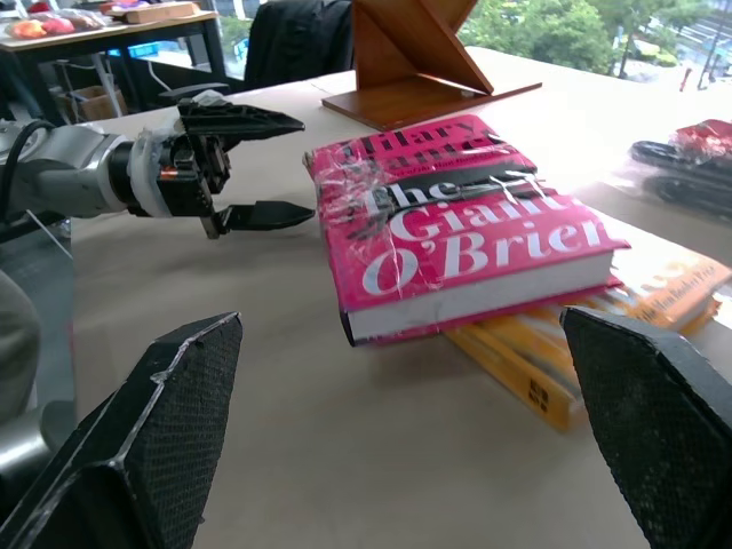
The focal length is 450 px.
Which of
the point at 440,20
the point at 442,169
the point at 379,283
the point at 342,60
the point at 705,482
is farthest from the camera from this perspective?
the point at 342,60

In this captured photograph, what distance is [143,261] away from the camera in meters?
0.366

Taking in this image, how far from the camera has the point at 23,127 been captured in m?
0.337

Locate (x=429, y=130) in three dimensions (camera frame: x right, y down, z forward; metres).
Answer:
(0.059, -0.123, 0.382)

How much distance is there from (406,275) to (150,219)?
295mm

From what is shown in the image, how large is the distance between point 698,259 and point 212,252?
332 millimetres

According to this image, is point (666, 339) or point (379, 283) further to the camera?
point (379, 283)

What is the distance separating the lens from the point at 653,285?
0.241 m

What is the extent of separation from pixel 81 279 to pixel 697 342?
41.5 centimetres

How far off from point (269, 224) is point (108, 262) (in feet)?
0.452

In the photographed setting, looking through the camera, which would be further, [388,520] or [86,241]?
[86,241]

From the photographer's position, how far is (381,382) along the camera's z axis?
9.29 inches

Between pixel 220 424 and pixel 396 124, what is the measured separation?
546 millimetres

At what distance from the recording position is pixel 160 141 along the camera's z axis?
0.325 m

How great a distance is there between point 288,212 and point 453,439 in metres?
0.234

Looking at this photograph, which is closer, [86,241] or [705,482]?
[705,482]

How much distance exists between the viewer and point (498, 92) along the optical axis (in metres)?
0.636

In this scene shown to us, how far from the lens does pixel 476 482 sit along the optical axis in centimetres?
19.0

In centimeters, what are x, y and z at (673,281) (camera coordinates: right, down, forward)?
(16.9, 0.3, 24.1)

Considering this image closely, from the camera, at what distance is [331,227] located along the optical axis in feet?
0.924

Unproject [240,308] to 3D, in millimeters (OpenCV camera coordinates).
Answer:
(-80, 22, 304)

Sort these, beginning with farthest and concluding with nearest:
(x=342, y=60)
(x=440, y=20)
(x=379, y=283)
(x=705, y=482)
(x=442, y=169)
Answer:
(x=342, y=60) > (x=440, y=20) > (x=442, y=169) > (x=379, y=283) > (x=705, y=482)

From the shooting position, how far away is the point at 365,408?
225mm
